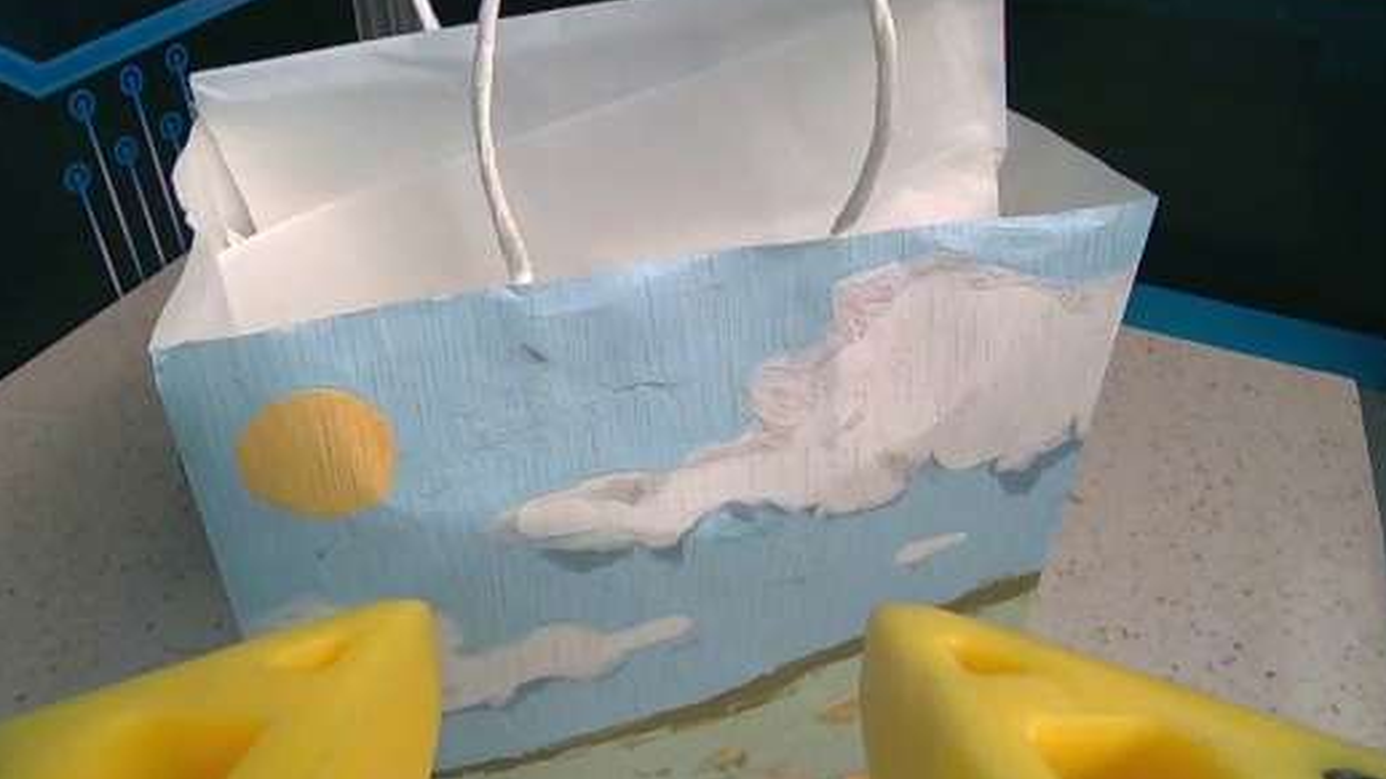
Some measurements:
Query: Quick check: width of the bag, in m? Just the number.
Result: 0.210
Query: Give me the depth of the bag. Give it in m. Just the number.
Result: 0.227
